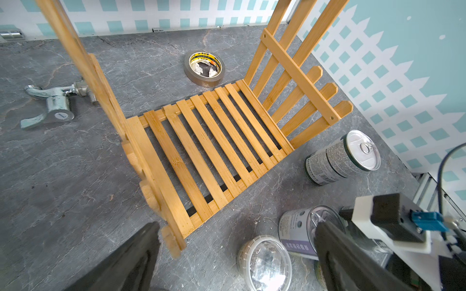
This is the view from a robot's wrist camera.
**My fingers vs the tape roll at (204,68): how far apart, left to right?
a. 79 millimeters to the left
b. 79 millimeters to the right**
a. 79 millimeters to the left

**What is the projected distance from the fingertips to the metal tap fitting at (50,106) along the approach direction?
a. 63 millimeters
b. 107 millimeters
c. 182 millimeters**
c. 182 millimeters

**find the forward offset of the tape roll at (204,68) from the fingertips along the gripper's axis
a. 41 millimeters
b. 183 millimeters
c. 385 millimeters
d. 87 millimeters**
c. 385 millimeters

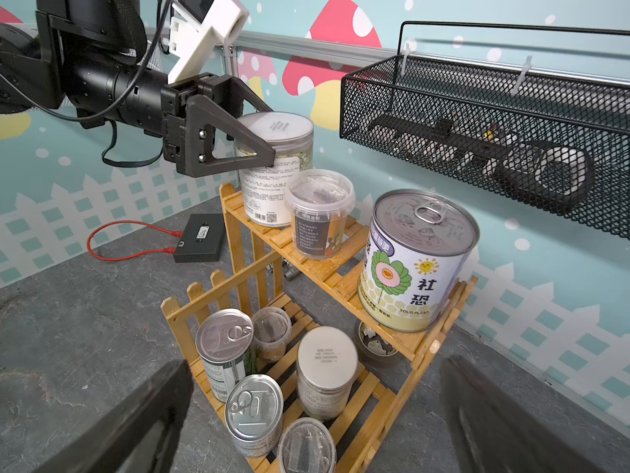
**My fingers vs the flower-labelled tin at (417,263): how far apart, left to right?
a. 68 millimeters to the left
b. 68 millimeters to the right**
b. 68 millimeters to the right

**What is the projected distance from the fingertips to the flower-labelled tin at (417,263) along the approach direction?
a. 87 millimeters
b. 56 millimeters
c. 36 millimeters**
a. 87 millimeters

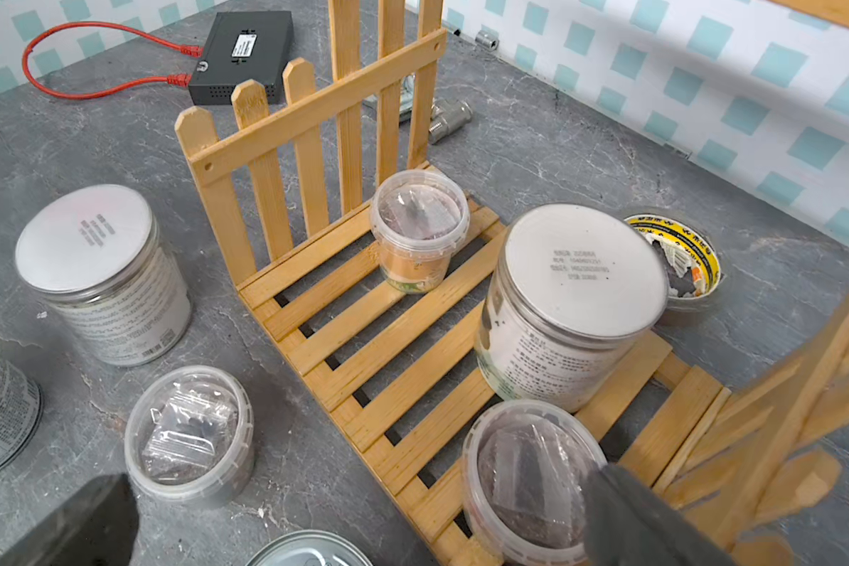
**My fingers vs the white-lidded jar at (572,298): how far apart, left to right?
a. 111 millimeters to the right
b. 111 millimeters to the left**
a. 111 millimeters to the right

**What is the projected distance from the fingertips to the white-lidded jar at (572,298) along the approach direction?
a. 322 millimeters
b. 149 millimeters**
b. 149 millimeters

